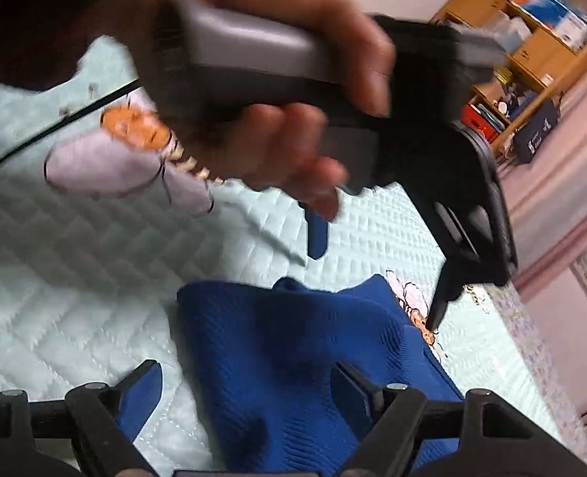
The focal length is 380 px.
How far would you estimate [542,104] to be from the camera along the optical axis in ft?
6.06

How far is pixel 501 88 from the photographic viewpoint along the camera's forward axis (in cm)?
203.4

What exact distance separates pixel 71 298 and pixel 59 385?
1.90 inches

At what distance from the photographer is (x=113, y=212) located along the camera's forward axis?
0.739 ft

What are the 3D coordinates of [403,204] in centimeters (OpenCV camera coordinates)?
(23.5, -7.5, 79.5)

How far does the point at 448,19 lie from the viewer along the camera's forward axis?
7.242 ft

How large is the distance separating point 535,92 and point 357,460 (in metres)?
2.59

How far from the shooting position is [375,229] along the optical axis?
21.64 inches

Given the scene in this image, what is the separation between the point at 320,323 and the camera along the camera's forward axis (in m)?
0.26

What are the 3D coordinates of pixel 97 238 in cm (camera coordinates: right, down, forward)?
(-11.4, -0.2, 20.3)

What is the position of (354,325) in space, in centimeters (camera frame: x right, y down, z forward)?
(4.7, 6.5, 28.3)

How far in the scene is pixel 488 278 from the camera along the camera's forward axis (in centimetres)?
19.6

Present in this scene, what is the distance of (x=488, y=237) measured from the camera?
0.630 ft

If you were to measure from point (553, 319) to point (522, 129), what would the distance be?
1184mm

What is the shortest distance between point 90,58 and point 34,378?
34.5cm

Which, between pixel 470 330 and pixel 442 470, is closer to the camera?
pixel 442 470

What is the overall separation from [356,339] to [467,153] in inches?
6.42

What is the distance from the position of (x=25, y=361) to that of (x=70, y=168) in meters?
0.14

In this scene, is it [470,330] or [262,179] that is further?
[470,330]

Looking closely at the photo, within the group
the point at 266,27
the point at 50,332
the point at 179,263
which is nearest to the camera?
the point at 266,27

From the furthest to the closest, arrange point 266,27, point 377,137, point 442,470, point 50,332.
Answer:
point 377,137 → point 50,332 → point 266,27 → point 442,470

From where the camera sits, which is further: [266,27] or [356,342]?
[356,342]

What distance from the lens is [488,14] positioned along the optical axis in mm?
2014
